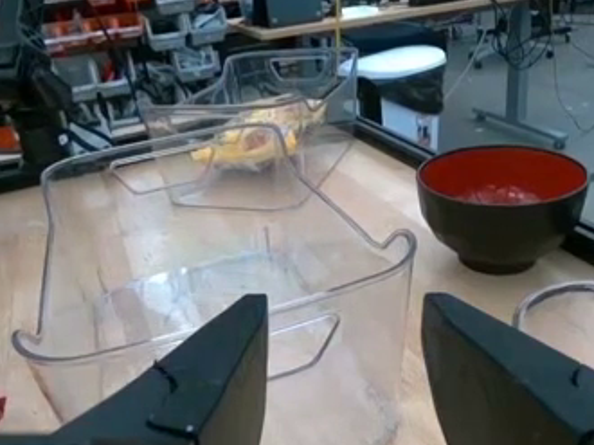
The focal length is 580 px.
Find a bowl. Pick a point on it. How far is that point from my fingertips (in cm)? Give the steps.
Where the fingertips would meet: pixel (344, 314), depth ≈ 10.9 cm
Bowl: pixel (497, 213), depth ≈ 36.7 cm
Forward = object depth - fingertip depth = 36.7 - 10.9 = 25.8 cm
Right of the fingertips ≈ 12.2 cm
Down from the fingertips ≈ -1.9 cm
Distance = sqrt(forward^2 + right^2 + down^2) = sqrt(25.8^2 + 12.2^2 + (-1.9)^2) = 28.6 cm
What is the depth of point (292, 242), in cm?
49.3
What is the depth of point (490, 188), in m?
0.45
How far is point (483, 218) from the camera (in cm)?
37.3
